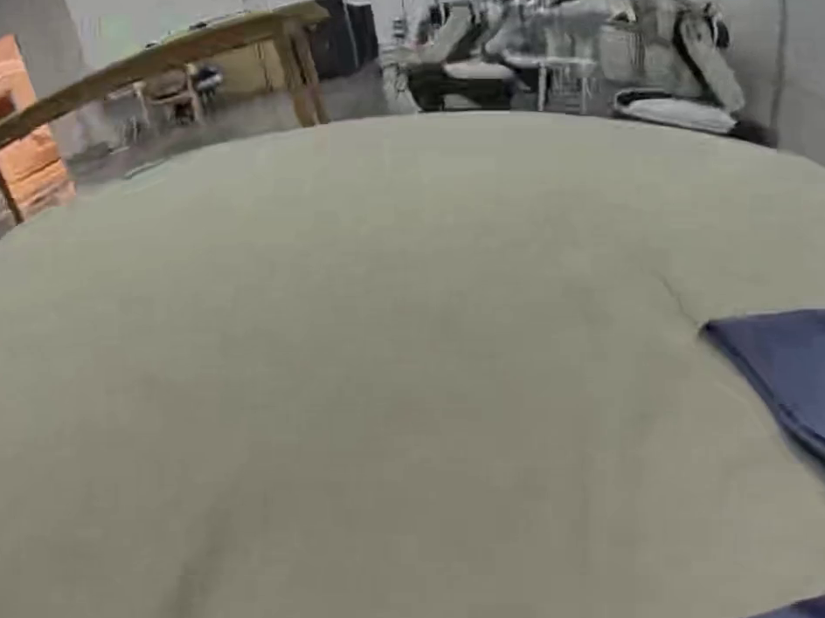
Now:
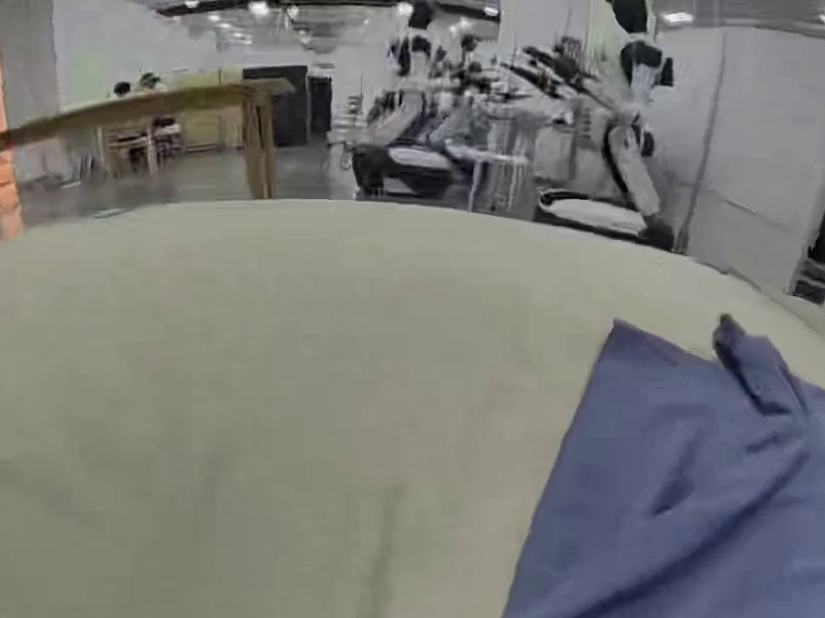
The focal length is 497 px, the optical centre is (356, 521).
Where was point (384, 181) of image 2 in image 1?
[445, 98]
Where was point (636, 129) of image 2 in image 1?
[708, 20]
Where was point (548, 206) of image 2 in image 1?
[626, 107]
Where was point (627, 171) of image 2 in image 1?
[704, 65]
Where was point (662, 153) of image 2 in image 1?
[737, 46]
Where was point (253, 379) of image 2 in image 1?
[263, 388]
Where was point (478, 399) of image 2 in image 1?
[604, 394]
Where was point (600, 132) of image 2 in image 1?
[669, 25]
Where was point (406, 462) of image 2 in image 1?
[495, 539]
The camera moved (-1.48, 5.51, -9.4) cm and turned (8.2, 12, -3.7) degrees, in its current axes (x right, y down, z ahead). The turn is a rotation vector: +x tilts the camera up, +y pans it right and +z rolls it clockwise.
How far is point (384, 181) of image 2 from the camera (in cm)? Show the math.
Match in image 1: (445, 98)
Lens distortion: too large to triangulate
Estimated depth ≈ 292.8 cm
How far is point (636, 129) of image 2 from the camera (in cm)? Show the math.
Match in image 1: (708, 20)
Lens distortion: too large to triangulate
Estimated depth ≈ 161.6 cm
